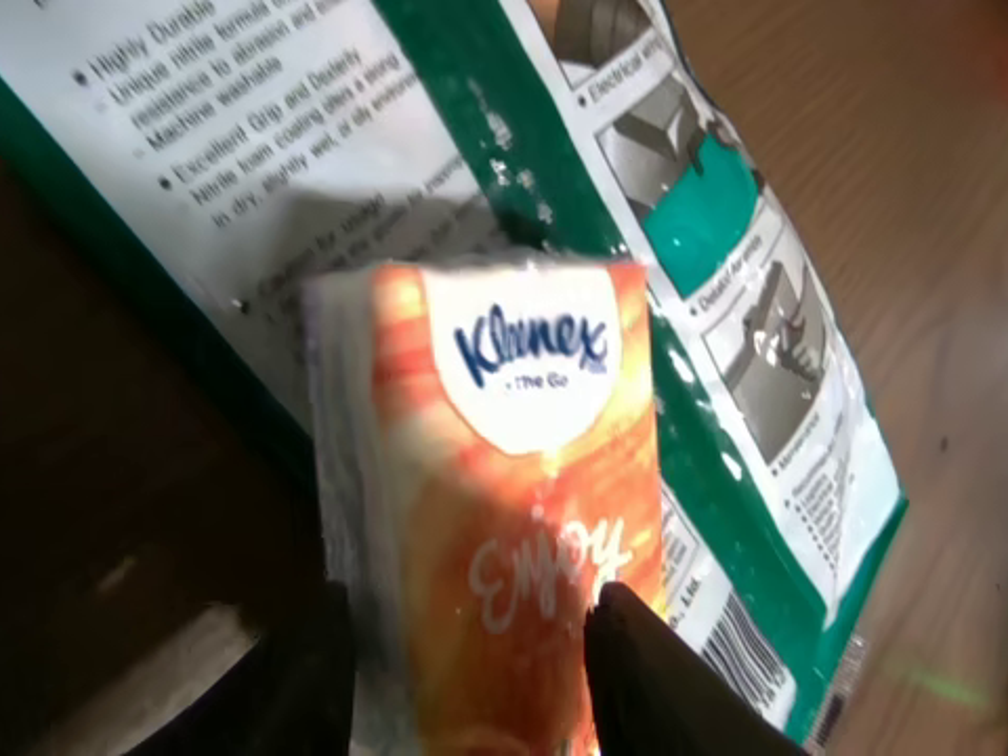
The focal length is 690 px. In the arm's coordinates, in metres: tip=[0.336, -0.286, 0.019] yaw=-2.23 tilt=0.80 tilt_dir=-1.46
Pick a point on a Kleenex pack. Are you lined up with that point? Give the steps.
Kleenex pack: at (513, 484)
Where the gripper would land if lowered straight down: (458, 620)
Gap right in the picture ≈ -0.001 m
Gap up in the picture ≈ 0.019 m
Picture right, in the arm's axes = (cos(yaw), sin(yaw)) = (cos(-2.23), sin(-2.23)) = (-0.612, -0.790)
Picture up, in the arm's axes = (-sin(yaw), cos(yaw)) = (0.790, -0.612)
Move = gap right × picture right + gap up × picture up = -0.001 × (-0.612, -0.790) + 0.019 × (0.790, -0.612) = (0.016, -0.011) m
Goal = tip + move = (0.336, -0.286) + (0.016, -0.011) = (0.352, -0.297) m
Distance to move = √(0.016² + (-0.011)²) = 0.019 m
Lined up (within 0.02 m)? 0.019 < 0.02, so yes
